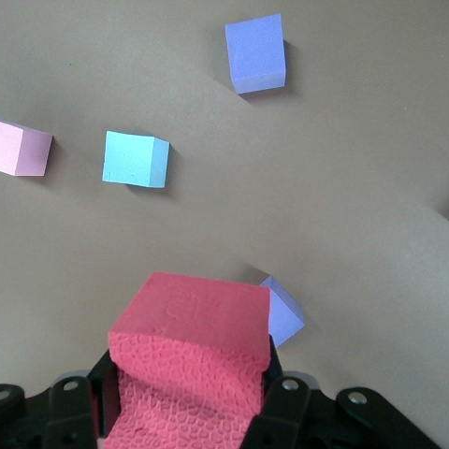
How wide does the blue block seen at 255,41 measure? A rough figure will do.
~60 millimeters
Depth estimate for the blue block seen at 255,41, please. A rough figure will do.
~390 millimeters
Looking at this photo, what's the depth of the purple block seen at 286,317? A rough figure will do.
~420 millimeters
